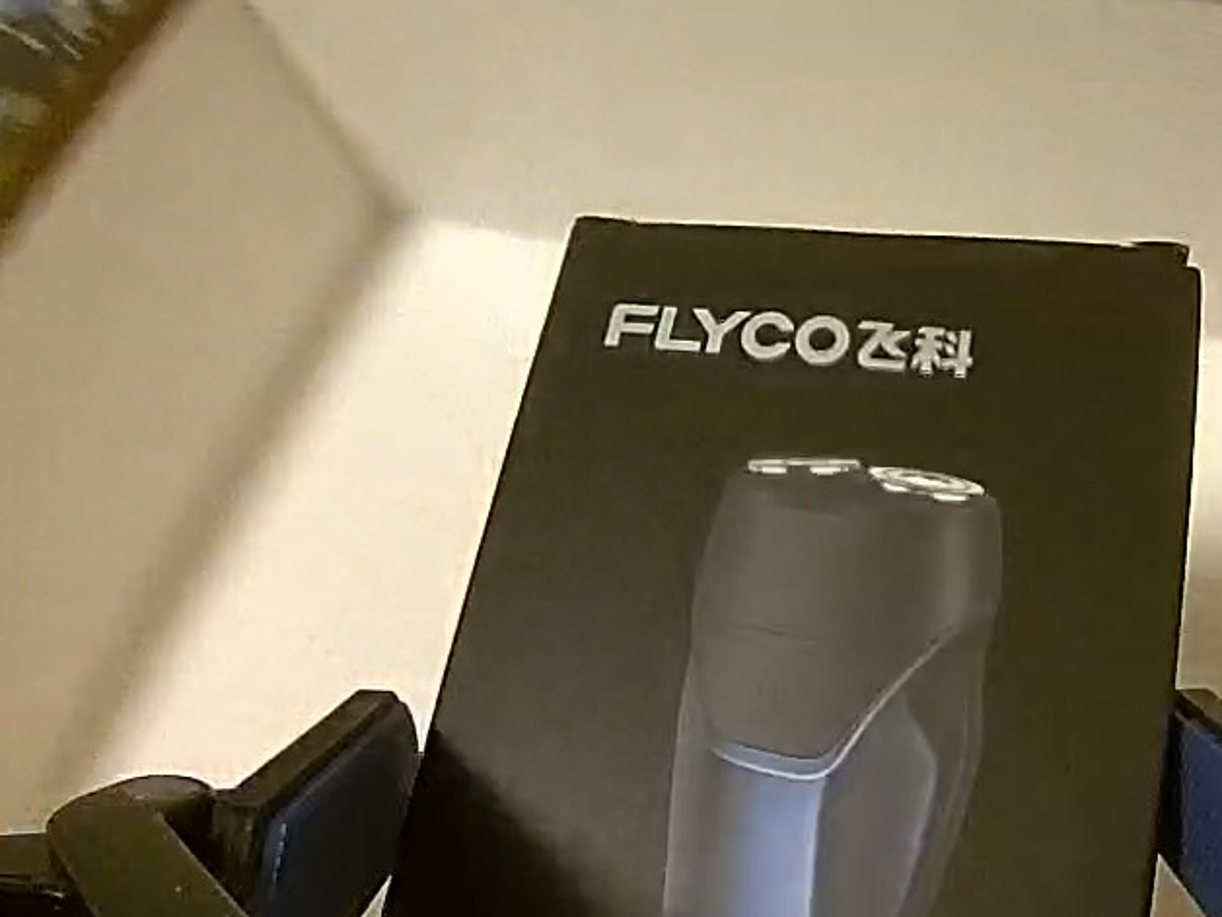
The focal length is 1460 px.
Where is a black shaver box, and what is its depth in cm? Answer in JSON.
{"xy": [790, 779], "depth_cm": 12.7}
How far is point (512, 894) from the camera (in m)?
0.13
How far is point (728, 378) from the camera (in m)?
0.15
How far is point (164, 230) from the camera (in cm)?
35.5
